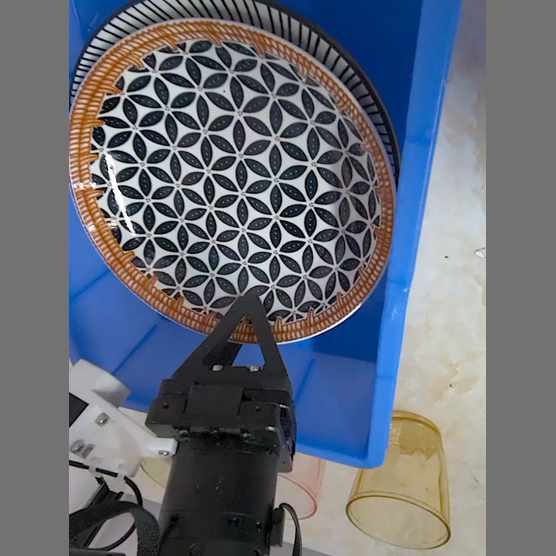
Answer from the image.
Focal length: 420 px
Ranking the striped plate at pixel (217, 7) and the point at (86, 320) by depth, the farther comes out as the point at (86, 320).
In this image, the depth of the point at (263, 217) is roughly 29.6cm.
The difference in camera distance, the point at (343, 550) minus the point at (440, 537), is 28.0cm.
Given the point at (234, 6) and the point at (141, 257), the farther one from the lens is the point at (141, 257).
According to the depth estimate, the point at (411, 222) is 19.0cm from the camera.
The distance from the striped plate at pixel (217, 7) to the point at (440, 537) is 41.8cm.
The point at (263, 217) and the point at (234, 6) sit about 13.2cm from each other.
